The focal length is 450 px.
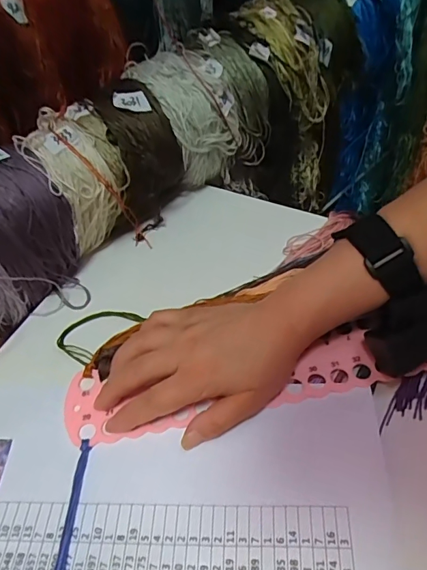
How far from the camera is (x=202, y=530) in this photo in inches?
10.10

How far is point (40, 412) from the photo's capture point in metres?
0.309

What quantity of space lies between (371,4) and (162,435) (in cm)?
46.8

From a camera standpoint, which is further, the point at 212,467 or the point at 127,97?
the point at 127,97

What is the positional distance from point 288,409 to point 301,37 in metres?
0.343

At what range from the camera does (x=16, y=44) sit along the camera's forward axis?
17.04 inches

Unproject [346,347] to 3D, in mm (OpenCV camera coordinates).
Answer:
(95, 44, 316)

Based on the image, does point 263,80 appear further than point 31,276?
Yes

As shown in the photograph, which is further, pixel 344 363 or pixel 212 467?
pixel 344 363

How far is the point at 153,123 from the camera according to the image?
1.226 ft

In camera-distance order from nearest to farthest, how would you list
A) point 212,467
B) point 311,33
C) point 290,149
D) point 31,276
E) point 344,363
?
point 212,467, point 344,363, point 31,276, point 311,33, point 290,149

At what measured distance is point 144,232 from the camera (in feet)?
1.372

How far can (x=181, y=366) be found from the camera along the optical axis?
0.282 meters

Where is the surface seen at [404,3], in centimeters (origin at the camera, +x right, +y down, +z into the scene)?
(20.5, -30.1, 49.2)

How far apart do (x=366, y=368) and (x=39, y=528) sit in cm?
23.1

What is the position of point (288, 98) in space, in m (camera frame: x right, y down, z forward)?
(0.073, -0.180, 0.443)

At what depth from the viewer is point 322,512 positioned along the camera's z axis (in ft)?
0.832

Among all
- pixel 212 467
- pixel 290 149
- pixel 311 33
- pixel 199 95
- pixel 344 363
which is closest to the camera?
pixel 212 467

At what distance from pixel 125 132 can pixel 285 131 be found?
0.190 metres

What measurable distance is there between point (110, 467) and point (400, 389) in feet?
0.650

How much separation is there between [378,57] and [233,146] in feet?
0.755

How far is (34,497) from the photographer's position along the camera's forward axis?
27.6 cm

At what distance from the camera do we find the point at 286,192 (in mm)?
526
